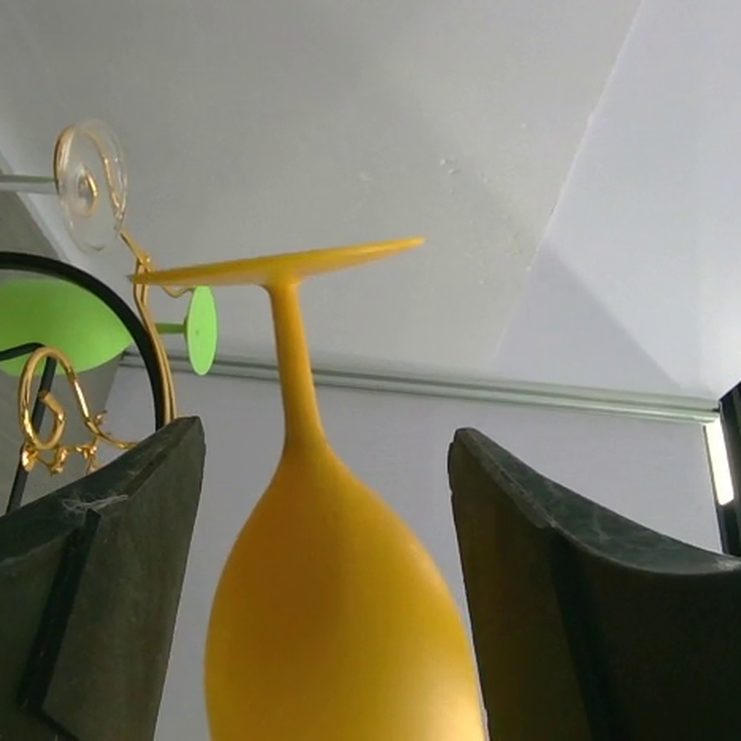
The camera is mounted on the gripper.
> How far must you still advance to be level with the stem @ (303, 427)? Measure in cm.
1.3 cm
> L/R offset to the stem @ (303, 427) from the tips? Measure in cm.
0.6 cm to the left
